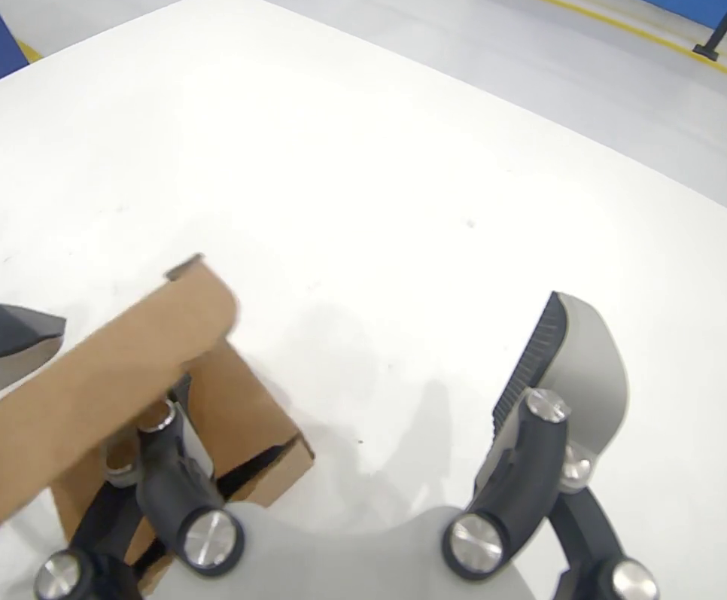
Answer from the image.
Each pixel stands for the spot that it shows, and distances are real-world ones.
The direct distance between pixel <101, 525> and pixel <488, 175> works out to 0.353 meters.
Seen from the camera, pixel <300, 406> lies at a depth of 0.213 meters.
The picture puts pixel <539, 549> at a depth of 0.187 meters.
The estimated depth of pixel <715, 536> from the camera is 0.196 meters.
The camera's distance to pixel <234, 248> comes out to 0.268 meters.
